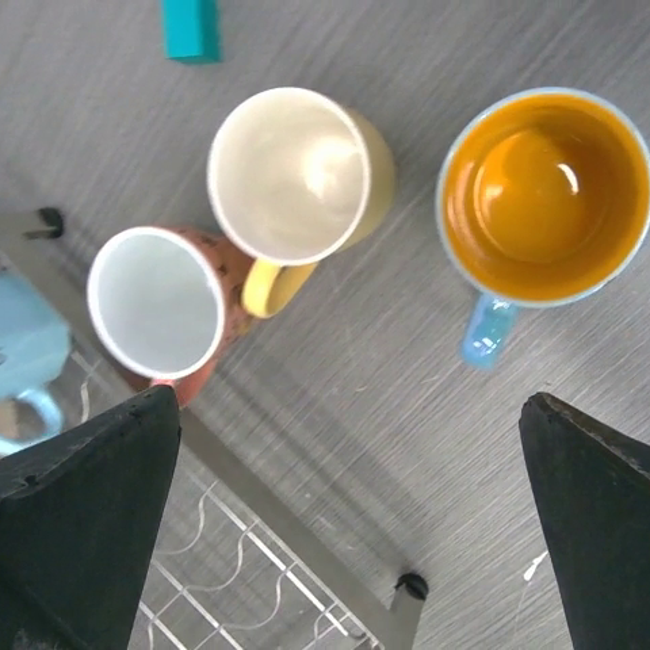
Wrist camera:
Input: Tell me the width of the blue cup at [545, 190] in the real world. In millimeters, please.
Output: approximately 85 millimeters
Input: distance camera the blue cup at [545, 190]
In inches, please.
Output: approximately 12.8 inches
